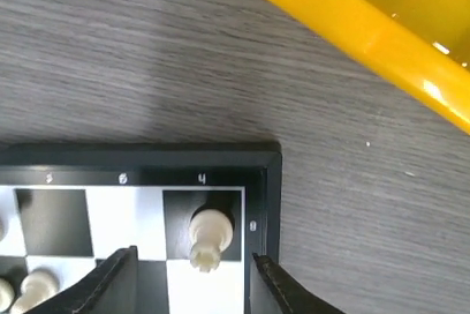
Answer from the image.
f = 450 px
**What's nearer the fingertips, the yellow bin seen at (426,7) or the board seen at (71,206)?**
The board.

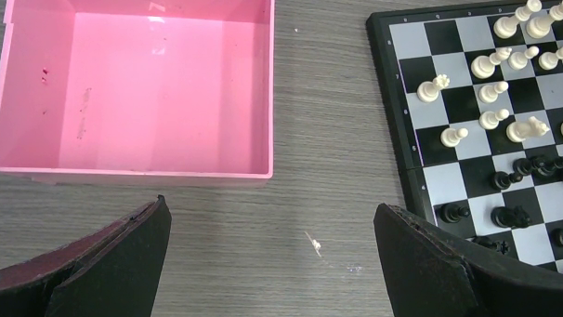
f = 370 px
**What's nearer the fingertips, the pink tray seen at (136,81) or the board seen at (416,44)?**
The pink tray.

